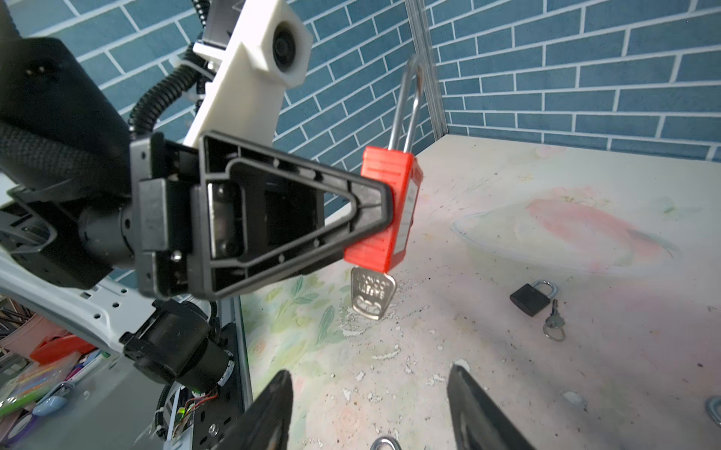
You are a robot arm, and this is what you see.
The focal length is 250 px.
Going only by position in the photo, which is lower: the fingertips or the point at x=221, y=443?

The point at x=221, y=443

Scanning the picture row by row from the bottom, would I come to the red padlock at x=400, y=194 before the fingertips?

No

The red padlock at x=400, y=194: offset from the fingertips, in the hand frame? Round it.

Right by 1 inch / up by 2 inches / forward by 1 inch

